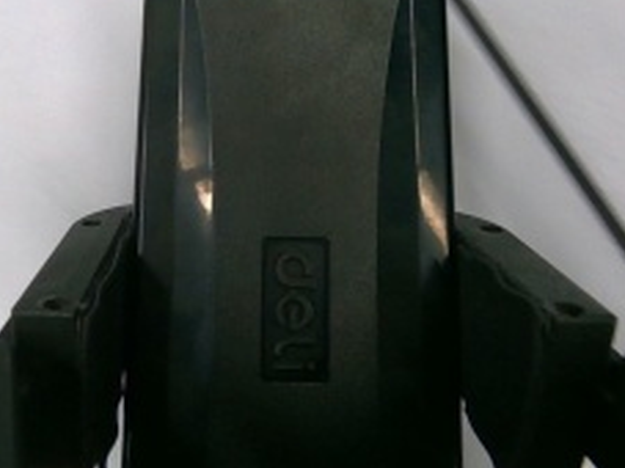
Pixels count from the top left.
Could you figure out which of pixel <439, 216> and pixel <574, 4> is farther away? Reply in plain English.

Pixel <574, 4>, it's more distant.

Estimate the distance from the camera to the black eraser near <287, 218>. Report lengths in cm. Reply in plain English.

7.9 centimeters, roughly.

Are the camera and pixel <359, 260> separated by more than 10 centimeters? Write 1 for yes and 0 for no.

0

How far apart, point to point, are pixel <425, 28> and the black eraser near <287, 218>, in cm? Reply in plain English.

About 3.4 centimeters.

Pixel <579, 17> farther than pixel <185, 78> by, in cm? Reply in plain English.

Around 6.0 centimeters, I think.

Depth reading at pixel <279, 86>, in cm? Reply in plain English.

Maybe 8.2 centimeters.

